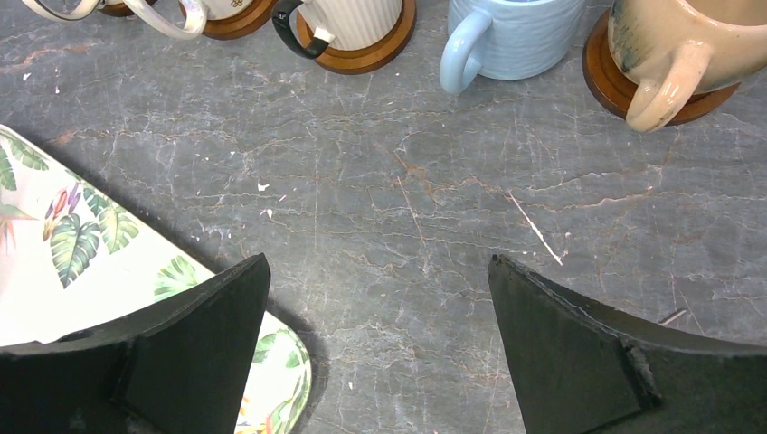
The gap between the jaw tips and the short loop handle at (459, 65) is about 0.172 m.
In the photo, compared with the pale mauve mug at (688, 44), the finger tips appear lower.
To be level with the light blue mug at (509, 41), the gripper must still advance 0.182 m.
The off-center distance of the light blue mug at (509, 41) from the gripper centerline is 0.090 m right.
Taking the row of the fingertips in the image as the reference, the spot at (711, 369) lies below it.
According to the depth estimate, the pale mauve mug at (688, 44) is 0.217 m from the camera.
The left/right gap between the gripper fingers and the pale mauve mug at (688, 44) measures 0.174 m right.
